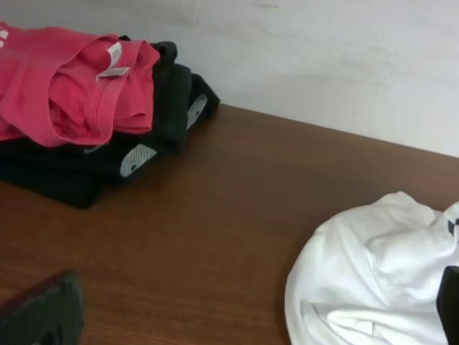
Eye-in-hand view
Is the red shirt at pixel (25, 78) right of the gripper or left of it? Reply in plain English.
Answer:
The lateral correction needed for the red shirt at pixel (25, 78) is to the left.
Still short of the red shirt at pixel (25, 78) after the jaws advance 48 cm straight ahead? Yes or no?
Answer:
No
